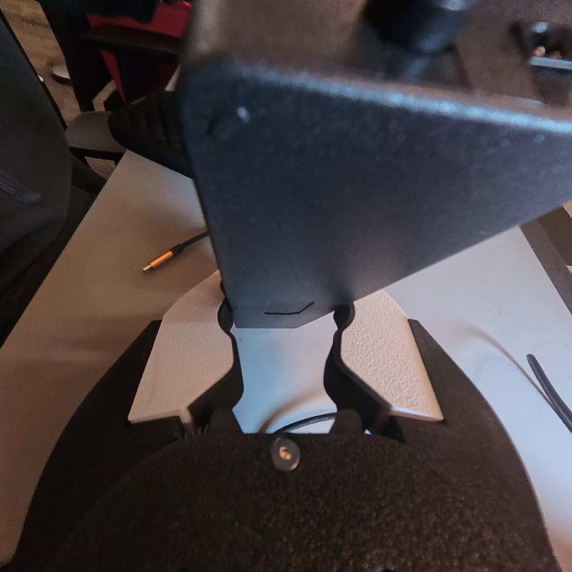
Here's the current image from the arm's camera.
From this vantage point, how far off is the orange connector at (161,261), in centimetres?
21.5cm
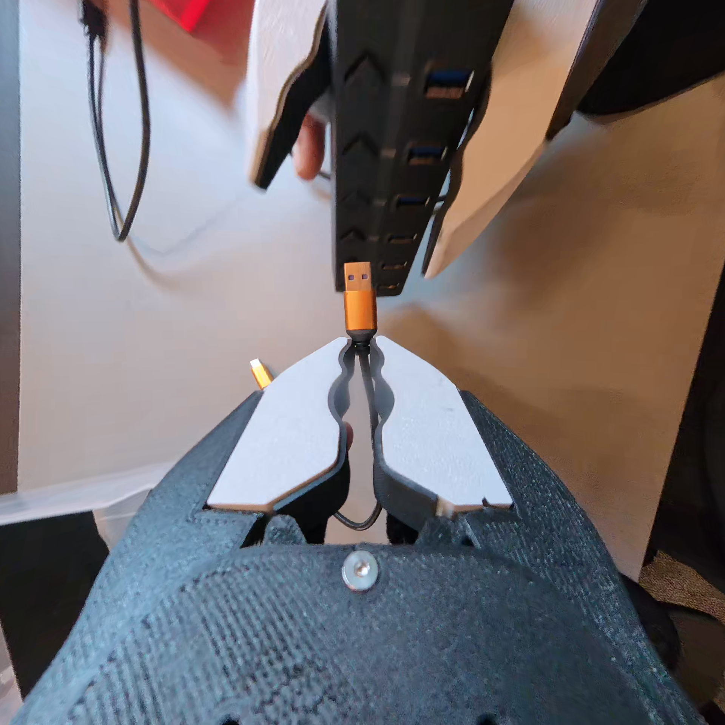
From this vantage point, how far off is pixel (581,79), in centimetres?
9.2cm
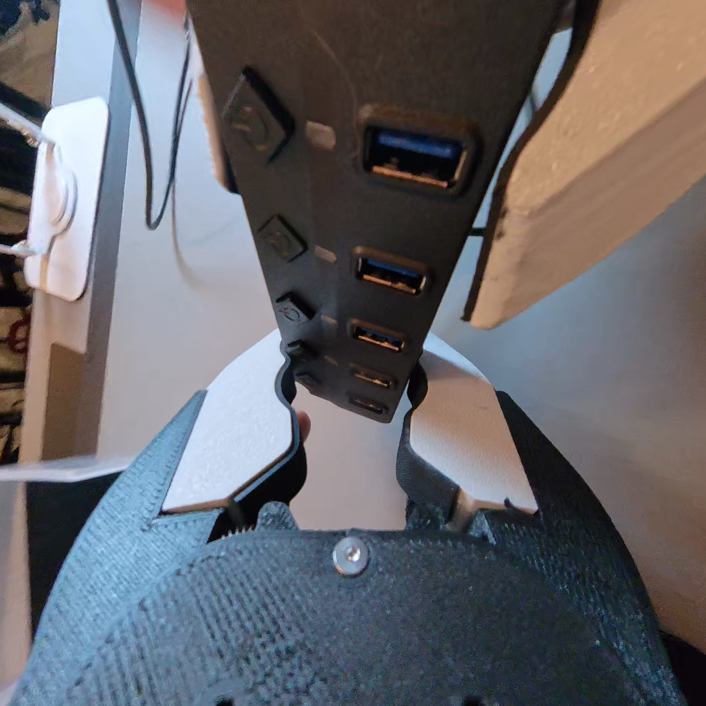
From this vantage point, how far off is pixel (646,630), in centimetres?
4.5cm
